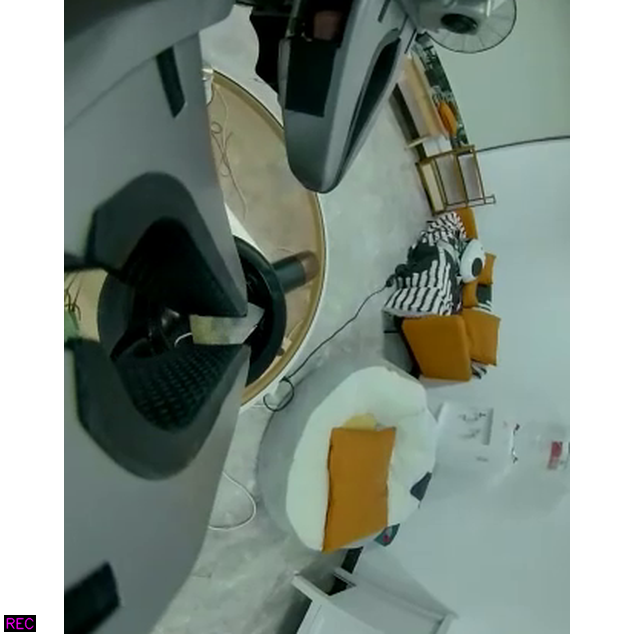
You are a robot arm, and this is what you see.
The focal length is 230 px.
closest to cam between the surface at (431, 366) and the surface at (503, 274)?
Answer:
the surface at (431, 366)
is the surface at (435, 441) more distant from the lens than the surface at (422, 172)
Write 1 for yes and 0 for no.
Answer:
0
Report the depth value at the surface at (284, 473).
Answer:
approx. 0.75 metres
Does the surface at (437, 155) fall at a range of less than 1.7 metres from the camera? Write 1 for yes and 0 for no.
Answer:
0
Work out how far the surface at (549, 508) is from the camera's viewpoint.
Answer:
approx. 0.63 metres
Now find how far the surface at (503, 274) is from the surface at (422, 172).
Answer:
approx. 1.53 metres
